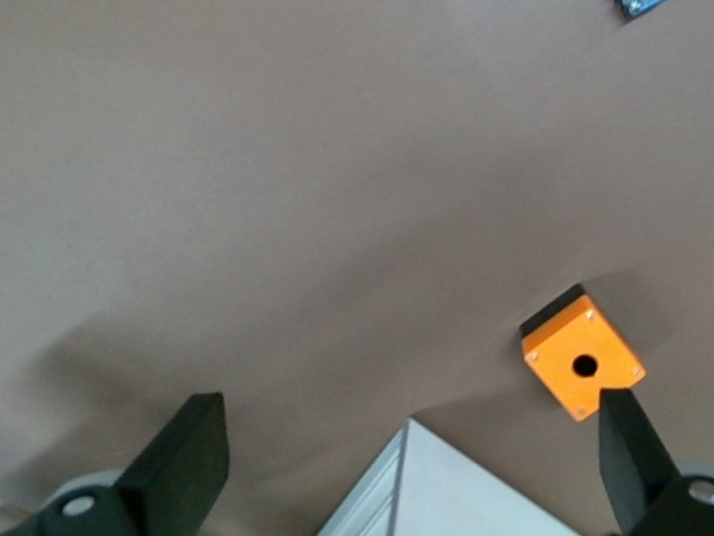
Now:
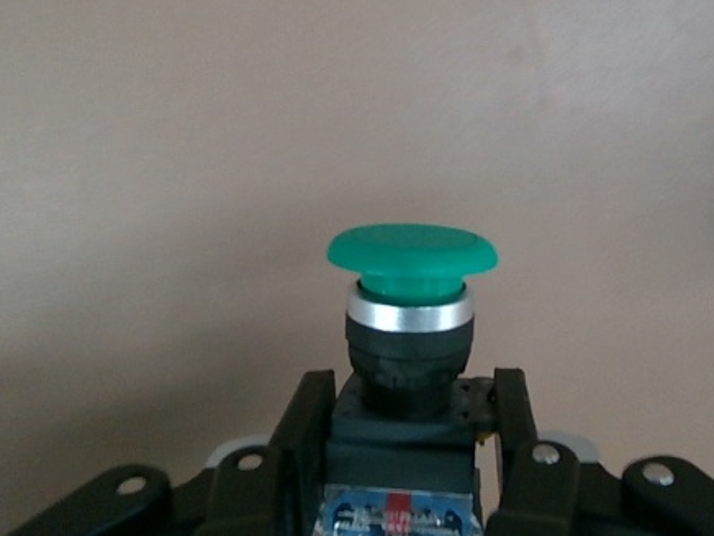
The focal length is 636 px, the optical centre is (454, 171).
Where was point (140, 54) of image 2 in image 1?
[197, 47]
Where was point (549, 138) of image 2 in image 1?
[456, 12]
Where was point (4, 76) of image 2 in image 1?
[129, 87]
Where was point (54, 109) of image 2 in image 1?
[163, 96]
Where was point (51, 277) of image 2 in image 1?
[198, 194]
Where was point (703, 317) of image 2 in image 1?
[595, 94]
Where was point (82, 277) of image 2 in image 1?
[214, 188]
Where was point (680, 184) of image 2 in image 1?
[551, 13]
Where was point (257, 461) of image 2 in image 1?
on the gripper
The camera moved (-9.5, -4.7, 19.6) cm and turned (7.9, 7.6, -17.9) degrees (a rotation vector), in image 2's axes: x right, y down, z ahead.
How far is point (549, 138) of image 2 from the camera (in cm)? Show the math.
Same point in image 1: (456, 12)
Lens distortion: small
Corrected for the turn = (456, 12) rotated by (-7.9, -7.6, 17.9) degrees = (408, 96)
Disparity in x = 408 − 549 = -141 px
Pixels from centre = 408 − 454 = -46 px
Depth = (focal length × move right − pixels from centre × move ahead) / disparity = (636 × (-9.5) − (-46) × 19.6) / (-141) = (-6042 − (-901.6)) / (-141) = -5140.4 / (-141) = 36.5 cm
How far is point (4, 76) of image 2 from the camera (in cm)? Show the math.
Same point in image 1: (129, 87)
Lens distortion: small
Corrected for the turn = (129, 87) rotated by (-7.9, -7.6, 17.9) degrees = (55, 56)
Disparity in x = 55 − 4 = 51 px
Pixels from centre = 55 − 454 = -399 px
Depth = (focal length × move right − pixels from centre × move ahead) / disparity = (636 × (-9.5) − (-399) × 19.6) / 51 = (-6042 − (-7820.4)) / 51 = 1778.4 / 51 = 34.9 cm
